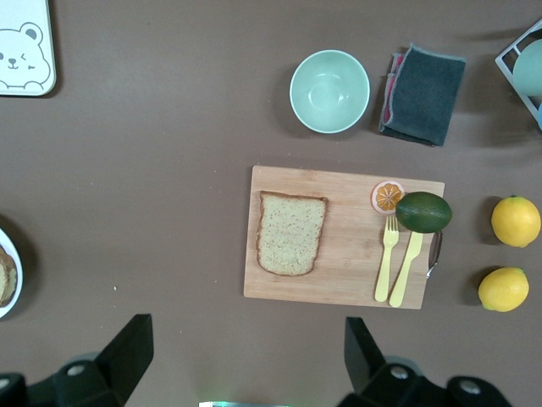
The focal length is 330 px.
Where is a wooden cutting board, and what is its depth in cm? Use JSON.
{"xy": [343, 275], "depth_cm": 59.2}
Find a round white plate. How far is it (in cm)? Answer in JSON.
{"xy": [6, 243], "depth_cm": 56.0}
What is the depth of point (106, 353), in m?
0.116
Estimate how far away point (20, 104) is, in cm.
54.6
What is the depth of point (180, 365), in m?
0.637
